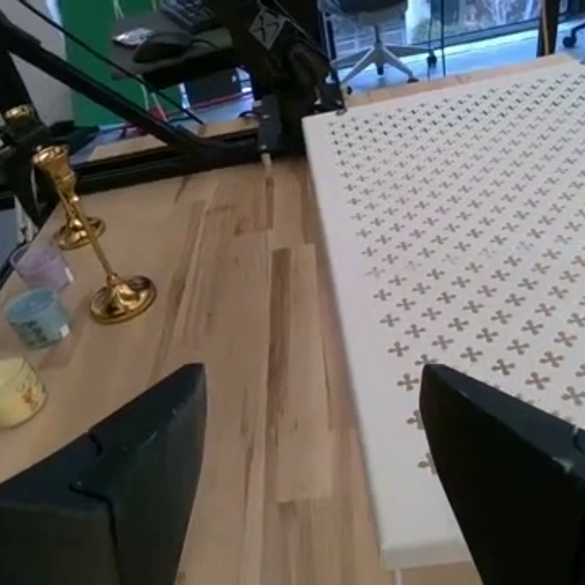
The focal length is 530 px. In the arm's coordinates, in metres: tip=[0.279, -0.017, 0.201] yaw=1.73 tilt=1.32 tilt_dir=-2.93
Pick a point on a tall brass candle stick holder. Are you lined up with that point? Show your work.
Tall brass candle stick holder: pixel (52, 156)
Where the gripper would land if it went straight down: (358, 535)
Gap right in the picture ≈ -0.206 m
Gap up in the picture ≈ 0.341 m
Picture right, in the arm's axes = (cos(yaw), sin(yaw)) = (cos(1.73), sin(1.73)) = (-0.159, 0.987)
Picture up, in the arm's axes = (-sin(yaw), cos(yaw)) = (-0.987, -0.159)
Move = gap right × picture right + gap up × picture up = -0.206 × (-0.159, 0.987) + 0.341 × (-0.987, -0.159) = (-0.304, -0.258) m
Goal = tip + move = (0.279, -0.017) + (-0.304, -0.258) = (-0.025, -0.275) m
Length of the move = √((-0.304)² + (-0.258)²) = 0.399 m
Lined up (within 0.02 m)? 0.399 ≥ 0.02, so no
